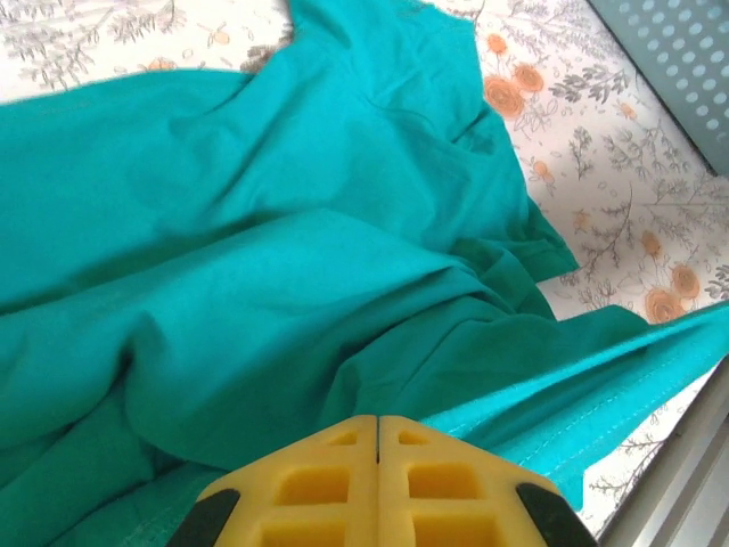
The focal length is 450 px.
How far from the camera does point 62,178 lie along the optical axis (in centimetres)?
19.5

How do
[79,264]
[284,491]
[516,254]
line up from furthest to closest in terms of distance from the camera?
[516,254]
[79,264]
[284,491]

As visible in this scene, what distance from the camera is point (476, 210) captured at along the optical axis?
0.275 meters

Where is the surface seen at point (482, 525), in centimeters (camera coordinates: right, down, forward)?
(1.5, 3.4, 5.9)

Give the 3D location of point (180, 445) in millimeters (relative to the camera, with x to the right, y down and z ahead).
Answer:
(-62, 56, 144)

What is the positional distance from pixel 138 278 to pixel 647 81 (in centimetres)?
47.3

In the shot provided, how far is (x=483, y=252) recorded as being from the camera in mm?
249

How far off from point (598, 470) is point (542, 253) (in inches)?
5.12

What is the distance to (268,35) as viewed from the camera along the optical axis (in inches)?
11.28

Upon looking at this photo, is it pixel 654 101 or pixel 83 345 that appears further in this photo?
pixel 654 101

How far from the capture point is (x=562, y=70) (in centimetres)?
38.0

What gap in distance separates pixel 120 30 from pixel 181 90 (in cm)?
6.3

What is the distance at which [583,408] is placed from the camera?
5.17 inches

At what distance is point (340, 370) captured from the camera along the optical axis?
0.173 meters

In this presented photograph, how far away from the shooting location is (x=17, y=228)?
0.184 meters

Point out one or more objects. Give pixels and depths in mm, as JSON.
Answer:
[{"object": "hem", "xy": [592, 389], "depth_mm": 134}]

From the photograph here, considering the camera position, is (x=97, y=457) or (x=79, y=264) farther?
(x=79, y=264)

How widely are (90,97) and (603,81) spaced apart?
1.315ft
